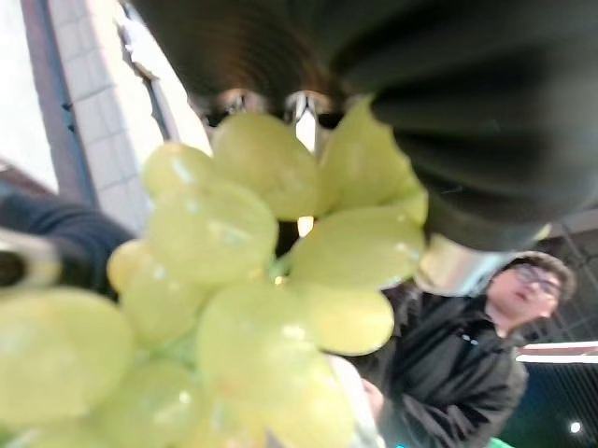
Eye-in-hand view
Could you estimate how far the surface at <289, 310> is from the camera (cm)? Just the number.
8.7
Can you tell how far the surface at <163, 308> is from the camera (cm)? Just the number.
8.7
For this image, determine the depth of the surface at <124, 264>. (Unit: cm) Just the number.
9.7
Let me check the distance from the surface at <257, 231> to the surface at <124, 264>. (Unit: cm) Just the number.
4.9
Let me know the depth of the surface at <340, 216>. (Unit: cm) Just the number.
9.3
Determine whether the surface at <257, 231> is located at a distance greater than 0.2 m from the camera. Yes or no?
no
